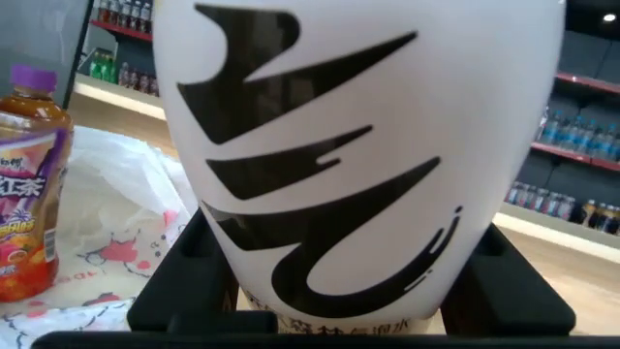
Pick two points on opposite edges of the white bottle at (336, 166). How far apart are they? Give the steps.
Physical size ≈ 6.7 cm
Edge pixels: (184, 166), (519, 166)
Size in pixels = 519 - 184 = 335 px
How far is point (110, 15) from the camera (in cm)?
190.1
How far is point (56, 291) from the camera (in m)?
0.326
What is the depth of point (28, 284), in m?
0.304
